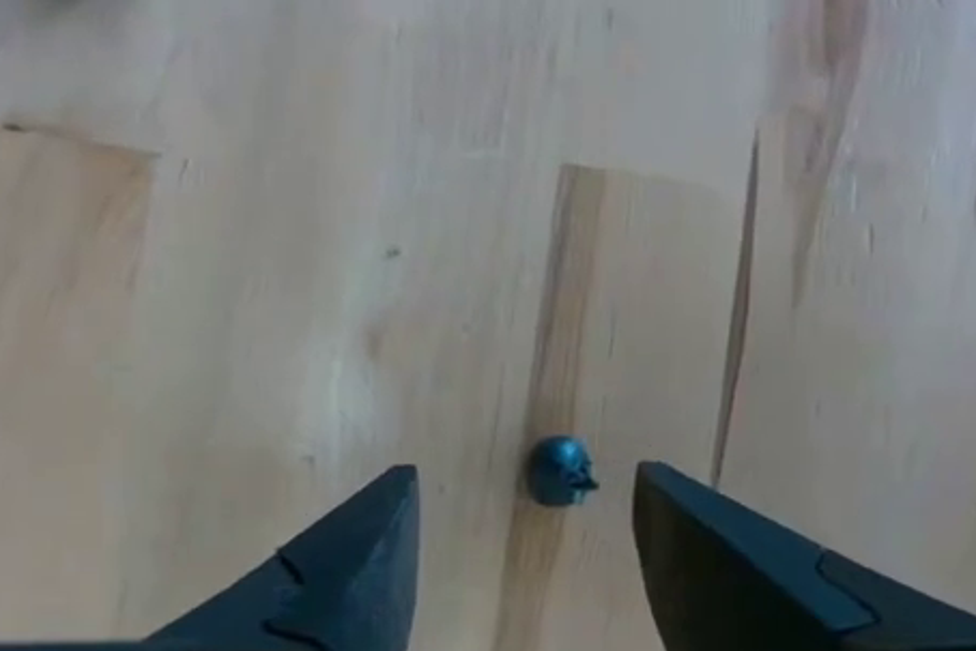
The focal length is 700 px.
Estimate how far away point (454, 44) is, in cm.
15.6
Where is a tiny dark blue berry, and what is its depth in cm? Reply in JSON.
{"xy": [560, 467], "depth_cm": 14.7}
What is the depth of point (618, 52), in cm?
15.8
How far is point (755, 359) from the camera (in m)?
0.16
